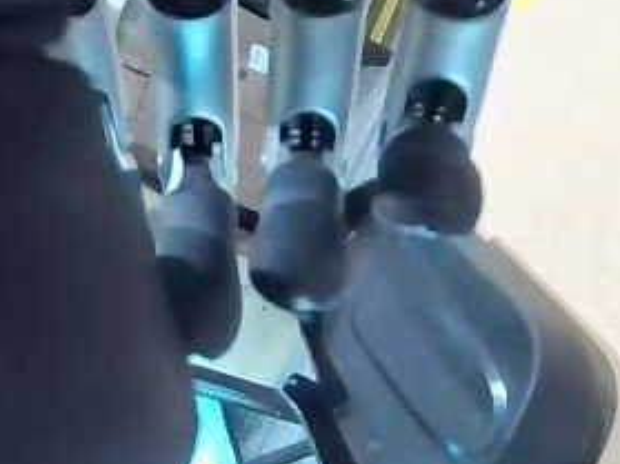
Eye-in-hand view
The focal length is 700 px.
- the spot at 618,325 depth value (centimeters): 29.5
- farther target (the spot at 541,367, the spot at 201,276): spot at 541,367
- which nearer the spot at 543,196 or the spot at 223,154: spot at 223,154
